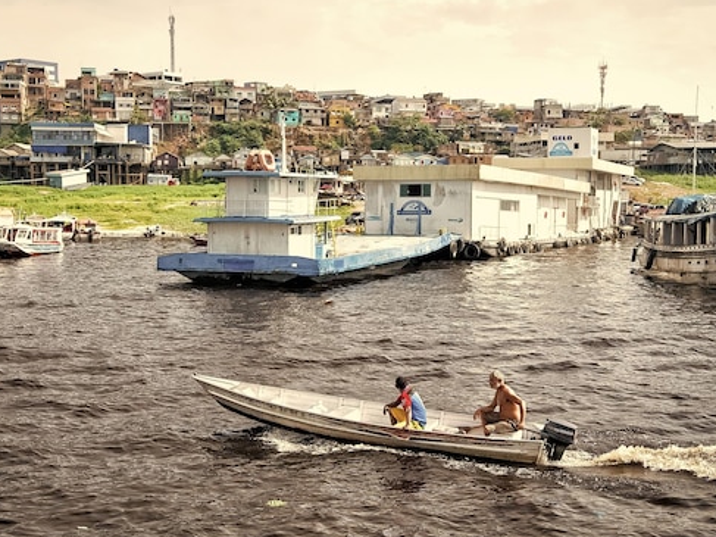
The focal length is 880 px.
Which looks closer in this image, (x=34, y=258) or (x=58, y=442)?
(x=58, y=442)

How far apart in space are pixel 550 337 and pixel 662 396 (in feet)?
29.5

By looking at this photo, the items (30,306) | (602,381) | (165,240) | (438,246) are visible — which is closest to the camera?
(602,381)

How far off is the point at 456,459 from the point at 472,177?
4558cm

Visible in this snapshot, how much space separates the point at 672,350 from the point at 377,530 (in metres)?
18.9

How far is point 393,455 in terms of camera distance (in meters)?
19.0

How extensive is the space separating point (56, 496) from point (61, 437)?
3.84 m

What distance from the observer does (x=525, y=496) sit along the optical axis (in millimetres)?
16950

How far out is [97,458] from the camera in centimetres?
1897

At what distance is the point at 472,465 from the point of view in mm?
18478

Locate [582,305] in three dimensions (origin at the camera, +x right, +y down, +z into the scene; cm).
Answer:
(1078, 176, 4186)

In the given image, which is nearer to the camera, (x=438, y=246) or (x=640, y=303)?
(x=640, y=303)

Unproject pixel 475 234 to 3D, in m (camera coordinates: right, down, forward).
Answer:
(8.68, -2.50, 64.60)

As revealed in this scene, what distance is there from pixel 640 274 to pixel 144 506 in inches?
1803

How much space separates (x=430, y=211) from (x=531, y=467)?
4649 cm

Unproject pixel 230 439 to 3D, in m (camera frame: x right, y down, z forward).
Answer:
(-2.95, 3.94, 20.25)

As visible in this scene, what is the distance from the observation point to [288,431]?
800 inches

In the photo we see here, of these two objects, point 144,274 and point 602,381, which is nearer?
point 602,381

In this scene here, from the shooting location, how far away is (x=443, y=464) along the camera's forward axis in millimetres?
18564

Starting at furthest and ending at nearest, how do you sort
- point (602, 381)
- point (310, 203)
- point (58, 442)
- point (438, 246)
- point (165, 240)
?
point (165, 240)
point (438, 246)
point (310, 203)
point (602, 381)
point (58, 442)

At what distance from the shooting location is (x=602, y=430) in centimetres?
2114

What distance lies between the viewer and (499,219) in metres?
68.6

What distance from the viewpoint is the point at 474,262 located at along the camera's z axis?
61125mm
